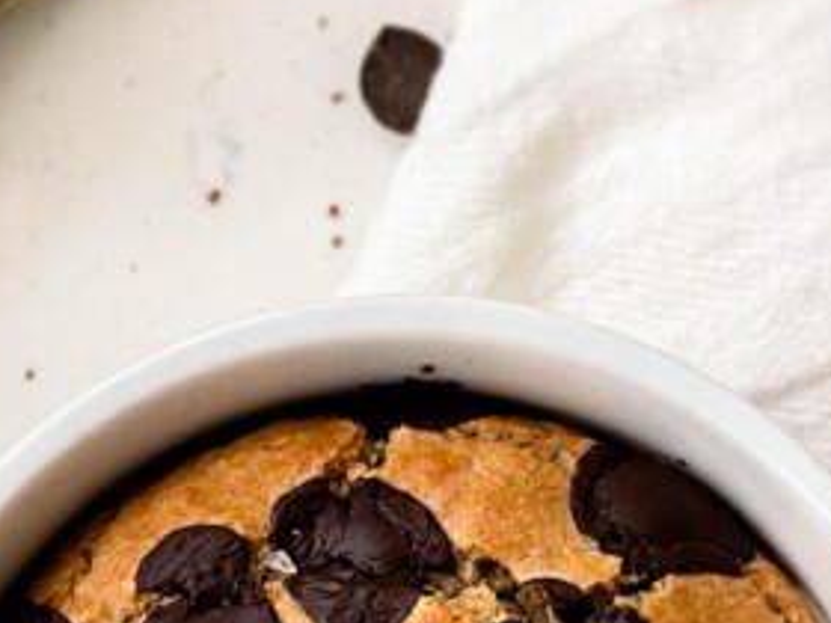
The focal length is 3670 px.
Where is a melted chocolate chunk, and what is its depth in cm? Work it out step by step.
Position in the image: (357, 556)
Edge pixels: (277, 502), (419, 594)
Size in the image = sqrt((419 - 277)**2 + (594 - 502)**2) = 169 px
Real size ~ 1.6 cm
Depth = focal length * real size / size in the image = 3670 * 1.6 / 169 = 34.7 cm
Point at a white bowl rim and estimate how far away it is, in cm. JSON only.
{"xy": [4, 493], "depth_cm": 34.4}
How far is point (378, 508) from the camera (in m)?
0.346
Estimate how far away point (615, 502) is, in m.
0.347
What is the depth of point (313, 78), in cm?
40.3
